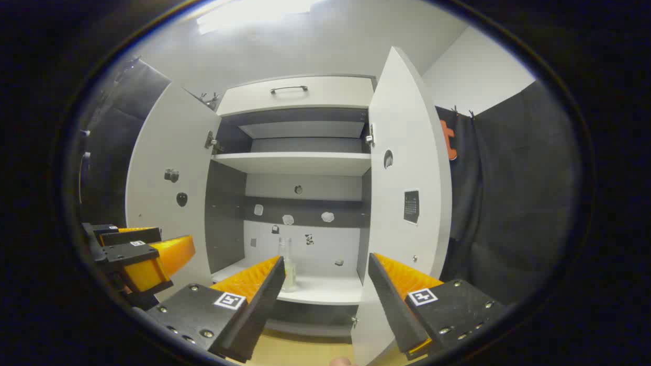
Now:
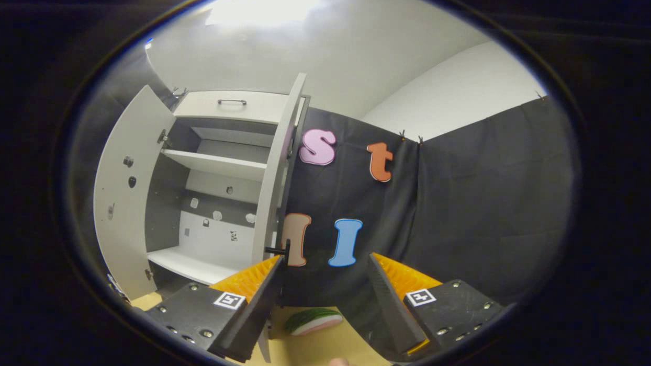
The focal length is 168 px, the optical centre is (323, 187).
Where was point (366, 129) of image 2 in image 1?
hidden
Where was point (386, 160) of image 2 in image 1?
[449, 137]
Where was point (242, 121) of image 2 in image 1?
[308, 108]
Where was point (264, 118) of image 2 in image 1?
[334, 102]
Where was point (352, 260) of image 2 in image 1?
hidden
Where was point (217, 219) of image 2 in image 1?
[289, 223]
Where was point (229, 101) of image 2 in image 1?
[286, 88]
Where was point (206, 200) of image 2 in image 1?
[272, 205]
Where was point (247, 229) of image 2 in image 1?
[325, 229]
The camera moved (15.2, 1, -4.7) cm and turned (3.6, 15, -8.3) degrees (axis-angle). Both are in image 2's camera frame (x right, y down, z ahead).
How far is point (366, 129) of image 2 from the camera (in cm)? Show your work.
In image 1: hidden, so can't triangulate
Depth by eye ≈ 94.7 cm
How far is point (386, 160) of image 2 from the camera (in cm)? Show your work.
In image 1: (449, 137)
Lens distortion: too large to triangulate
Depth by eye ≈ 92.9 cm
